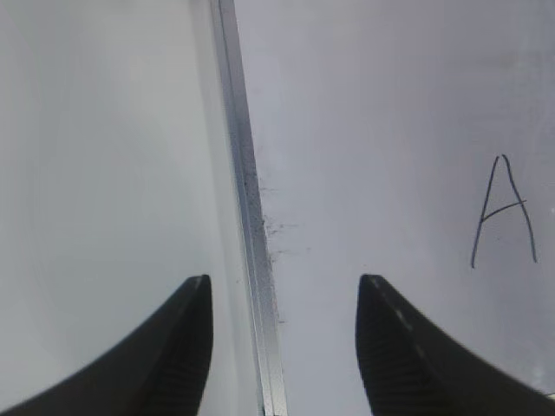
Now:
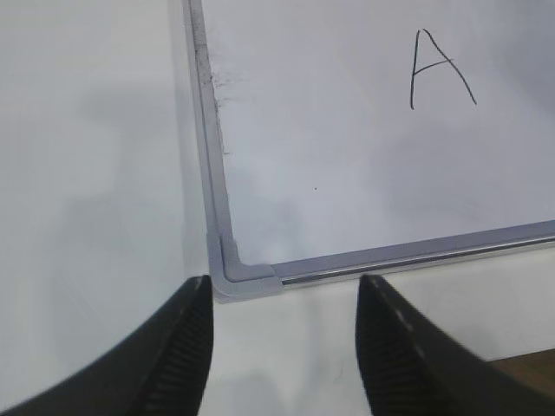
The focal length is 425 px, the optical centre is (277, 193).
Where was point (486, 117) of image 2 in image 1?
[545, 278]
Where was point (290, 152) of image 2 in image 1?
[345, 320]
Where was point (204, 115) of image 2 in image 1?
[256, 272]
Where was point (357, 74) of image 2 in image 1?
[422, 221]
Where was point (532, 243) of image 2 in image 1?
hidden
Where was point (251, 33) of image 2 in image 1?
[307, 158]
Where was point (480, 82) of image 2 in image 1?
[547, 234]
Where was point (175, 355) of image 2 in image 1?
on the gripper
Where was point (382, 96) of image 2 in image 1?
[445, 250]
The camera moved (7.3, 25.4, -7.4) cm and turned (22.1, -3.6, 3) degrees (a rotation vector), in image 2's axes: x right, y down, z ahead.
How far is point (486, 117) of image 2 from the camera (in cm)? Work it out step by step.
Match in image 1: (545, 278)
Lens distortion: small
With the camera's turn undone = (545, 278) rotated by (-22.1, 3.6, -3) degrees = (645, 463)
Disparity in y = 463 - 117 = 346 px
Pixels from centre = 463 - 193 = 270 px
Depth = (focal length × move down - pixels from centre × move ahead) / disparity = (425 × 25.4 - 270 × (-7.4)) / 346 = (10795 - (-1998)) / 346 = 12793 / 346 = 37.0 cm
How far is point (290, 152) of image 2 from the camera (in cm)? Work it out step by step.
Match in image 1: (345, 320)
Lens distortion: small
With the camera's turn undone = (345, 320) rotated by (-22.1, 3.6, -3) degrees = (405, 532)
Disparity in y = 532 - 152 = 380 px
Pixels from centre = 532 - 193 = 339 px
Depth = (focal length × move down - pixels from centre × move ahead) / disparity = (425 × 25.4 - 339 × (-7.4)) / 380 = (10795 - (-2508.6)) / 380 = 13303.6 / 380 = 35.0 cm
